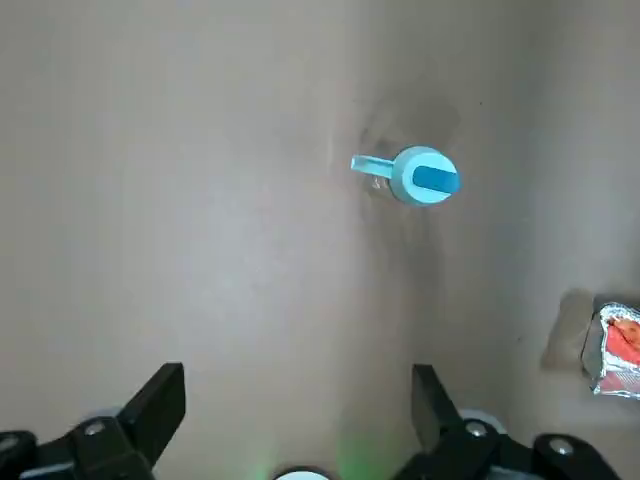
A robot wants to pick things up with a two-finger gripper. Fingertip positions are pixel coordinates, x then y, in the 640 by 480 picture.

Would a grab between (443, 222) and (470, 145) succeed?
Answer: No

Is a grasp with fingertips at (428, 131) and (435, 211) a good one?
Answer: Yes

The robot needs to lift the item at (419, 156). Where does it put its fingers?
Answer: [[401, 141], [413, 212]]

